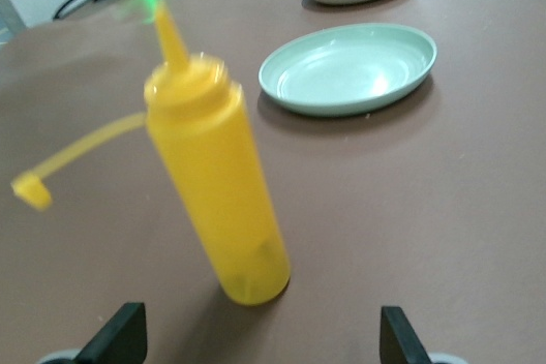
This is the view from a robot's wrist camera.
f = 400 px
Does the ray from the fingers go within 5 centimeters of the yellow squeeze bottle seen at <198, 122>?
no
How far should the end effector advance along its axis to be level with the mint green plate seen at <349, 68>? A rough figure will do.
32 centimeters
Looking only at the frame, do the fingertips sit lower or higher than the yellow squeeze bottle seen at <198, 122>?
lower
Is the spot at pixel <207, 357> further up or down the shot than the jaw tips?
down
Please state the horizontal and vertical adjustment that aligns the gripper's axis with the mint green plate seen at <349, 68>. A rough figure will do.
right by 8 centimeters, up by 14 centimeters
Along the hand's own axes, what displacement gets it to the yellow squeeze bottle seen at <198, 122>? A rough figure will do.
left by 3 centimeters, up by 8 centimeters, forward by 2 centimeters
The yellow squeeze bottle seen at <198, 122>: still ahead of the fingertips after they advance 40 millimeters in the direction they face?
no
